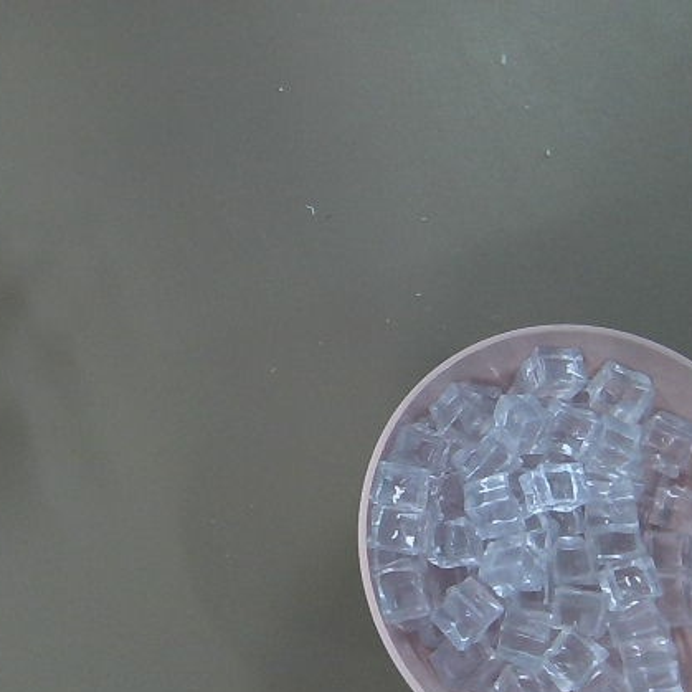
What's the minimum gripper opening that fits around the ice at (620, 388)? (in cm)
about 3.1 cm
